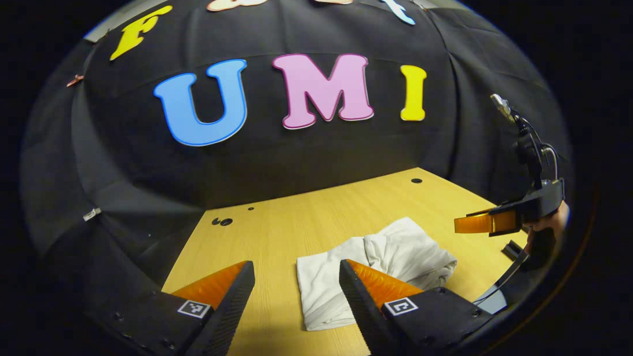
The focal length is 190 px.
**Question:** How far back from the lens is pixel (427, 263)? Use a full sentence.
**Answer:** The picture puts pixel (427, 263) at a depth of 11.7 inches.

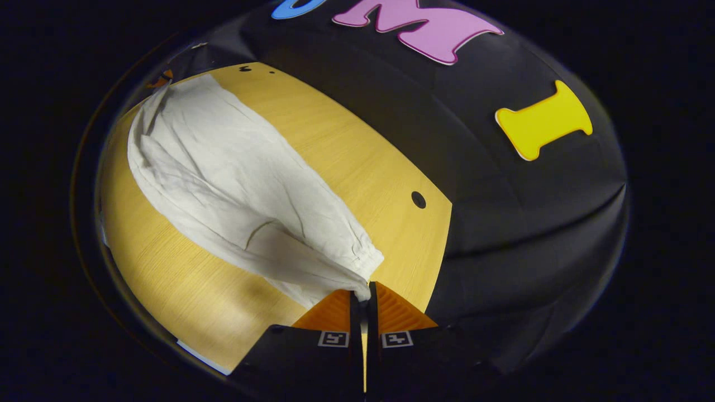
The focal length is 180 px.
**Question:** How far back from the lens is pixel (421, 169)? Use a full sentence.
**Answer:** The picture puts pixel (421, 169) at a depth of 21.3 inches.

